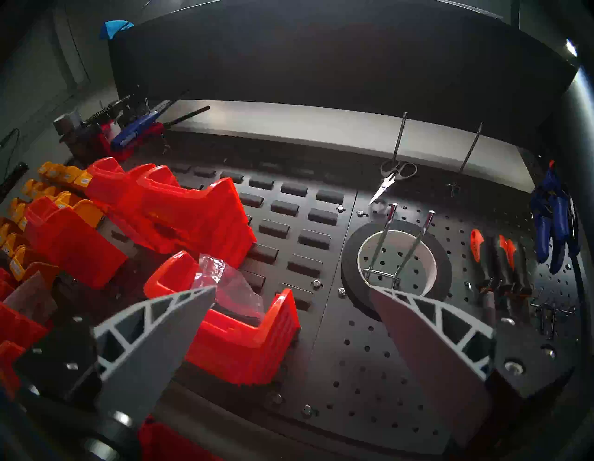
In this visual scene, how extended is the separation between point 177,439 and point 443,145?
3.084 ft

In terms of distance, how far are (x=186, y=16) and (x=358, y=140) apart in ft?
2.10

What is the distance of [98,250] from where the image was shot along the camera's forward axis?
310 millimetres

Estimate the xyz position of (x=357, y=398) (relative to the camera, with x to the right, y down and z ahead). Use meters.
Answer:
(0.074, 0.194, 0.233)

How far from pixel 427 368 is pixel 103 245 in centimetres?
42.3

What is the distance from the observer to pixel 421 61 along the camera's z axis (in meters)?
0.45

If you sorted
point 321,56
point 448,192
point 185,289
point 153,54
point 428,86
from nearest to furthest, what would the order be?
point 185,289 < point 448,192 < point 428,86 < point 321,56 < point 153,54

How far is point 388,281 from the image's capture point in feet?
1.04

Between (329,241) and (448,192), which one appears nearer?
(329,241)

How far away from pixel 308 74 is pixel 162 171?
50.4cm

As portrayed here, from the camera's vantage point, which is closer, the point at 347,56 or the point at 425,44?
the point at 425,44

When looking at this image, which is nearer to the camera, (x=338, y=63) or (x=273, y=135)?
(x=338, y=63)

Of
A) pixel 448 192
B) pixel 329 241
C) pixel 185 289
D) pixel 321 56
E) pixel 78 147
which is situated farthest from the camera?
pixel 78 147

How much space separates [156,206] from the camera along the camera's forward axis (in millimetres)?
231

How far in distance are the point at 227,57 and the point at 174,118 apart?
19.80 inches

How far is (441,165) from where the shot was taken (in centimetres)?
64.0

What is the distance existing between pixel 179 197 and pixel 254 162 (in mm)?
318

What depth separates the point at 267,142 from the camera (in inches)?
21.92

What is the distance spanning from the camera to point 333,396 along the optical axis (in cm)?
23.8

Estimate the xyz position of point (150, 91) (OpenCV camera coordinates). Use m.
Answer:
(-0.554, -0.531, 0.771)

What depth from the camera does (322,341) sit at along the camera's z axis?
277 millimetres

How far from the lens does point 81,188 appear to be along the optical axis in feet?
1.35

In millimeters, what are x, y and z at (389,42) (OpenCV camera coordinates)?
(220, -425, 444)
